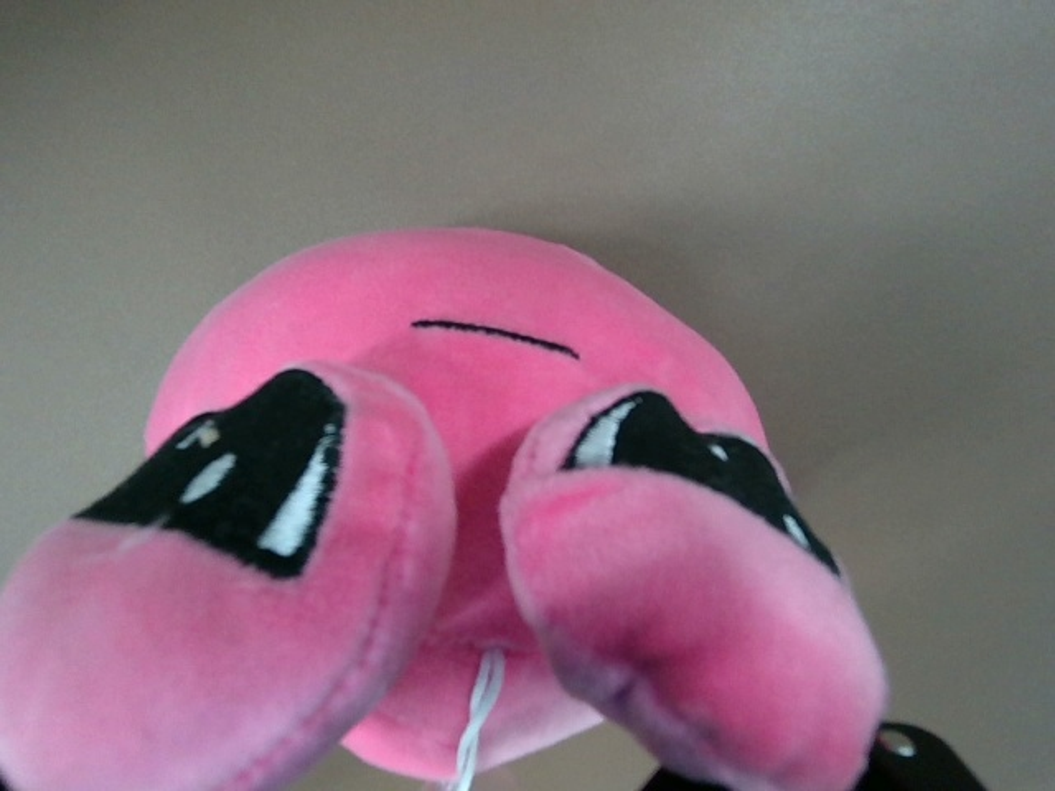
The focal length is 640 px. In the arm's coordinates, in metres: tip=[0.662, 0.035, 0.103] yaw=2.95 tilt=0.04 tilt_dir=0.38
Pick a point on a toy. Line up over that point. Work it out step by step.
Toy: at (371, 465)
Where the gripper would land: (489, 630)
Error right in the picture ≈ -0.014 m
Error up in the picture ≈ 0.055 m
Picture right, in the arm's axes = (cos(yaw), sin(yaw)) = (cos(2.95), sin(2.95)) = (-0.982, 0.190)
Picture up, in the arm's axes = (-sin(yaw), cos(yaw)) = (-0.190, -0.982)
Move = error right · picture right + error up · picture up = -0.014 · (-0.982, 0.190) + 0.055 · (-0.190, -0.982) = (0.003, -0.057) m
New position = tip + move = (0.662, 0.035) + (0.003, -0.057) = (0.665, -0.022) m
Distance to move = √(0.003² + (-0.057)²) = 0.057 m
Lined up to begin with (within 0.02 m)? 0.057 ≥ 0.02, so no
